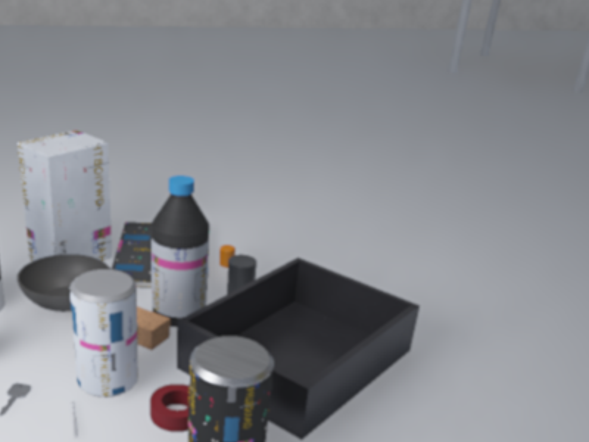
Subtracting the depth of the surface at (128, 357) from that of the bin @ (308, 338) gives 15.0 centimeters.
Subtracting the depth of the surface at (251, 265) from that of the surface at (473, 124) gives 93.3 centimeters.
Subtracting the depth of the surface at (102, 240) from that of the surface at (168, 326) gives -16.3 centimeters.
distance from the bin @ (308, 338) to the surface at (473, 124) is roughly 113.9 centimeters
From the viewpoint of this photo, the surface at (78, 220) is 92.8 centimeters away.
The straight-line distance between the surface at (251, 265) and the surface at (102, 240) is 22.9 centimeters.
